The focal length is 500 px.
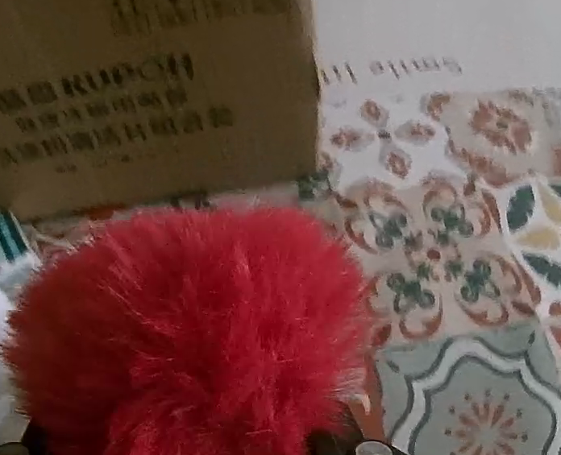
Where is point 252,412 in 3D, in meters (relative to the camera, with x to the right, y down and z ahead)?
(-0.004, 0.028, 0.072)

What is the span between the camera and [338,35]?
41.8 centimetres

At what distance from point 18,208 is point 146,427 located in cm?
24.9

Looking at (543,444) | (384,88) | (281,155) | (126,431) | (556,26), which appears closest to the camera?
(126,431)

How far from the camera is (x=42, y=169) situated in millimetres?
252

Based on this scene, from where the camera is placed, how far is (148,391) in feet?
0.231

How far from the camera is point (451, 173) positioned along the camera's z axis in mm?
297

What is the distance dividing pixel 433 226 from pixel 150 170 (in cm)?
16.1

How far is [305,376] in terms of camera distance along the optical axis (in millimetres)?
78

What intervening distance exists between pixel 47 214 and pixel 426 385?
0.234 meters

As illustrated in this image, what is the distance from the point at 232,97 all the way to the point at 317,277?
176mm

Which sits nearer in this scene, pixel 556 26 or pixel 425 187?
pixel 425 187

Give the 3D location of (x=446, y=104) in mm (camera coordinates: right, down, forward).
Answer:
(124, -89, 345)

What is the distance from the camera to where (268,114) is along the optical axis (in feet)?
0.831

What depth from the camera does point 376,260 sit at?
0.257 meters

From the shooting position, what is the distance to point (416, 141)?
0.318m

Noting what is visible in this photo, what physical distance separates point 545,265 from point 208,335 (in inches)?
9.36

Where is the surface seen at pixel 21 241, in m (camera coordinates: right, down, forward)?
(-0.138, 0.007, 0.241)

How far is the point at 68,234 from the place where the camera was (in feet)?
0.909

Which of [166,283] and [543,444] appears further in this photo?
[543,444]

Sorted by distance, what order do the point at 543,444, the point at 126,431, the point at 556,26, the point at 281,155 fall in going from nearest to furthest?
the point at 126,431, the point at 543,444, the point at 281,155, the point at 556,26

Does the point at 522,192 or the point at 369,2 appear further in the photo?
the point at 369,2

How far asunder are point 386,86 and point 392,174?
0.098 m
